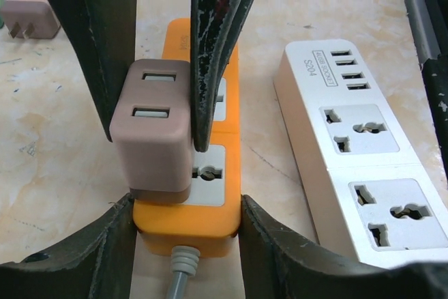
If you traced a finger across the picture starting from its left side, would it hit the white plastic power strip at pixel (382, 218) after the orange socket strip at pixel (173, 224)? yes
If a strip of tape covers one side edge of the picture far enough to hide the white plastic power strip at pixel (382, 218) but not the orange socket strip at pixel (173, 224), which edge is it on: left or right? right
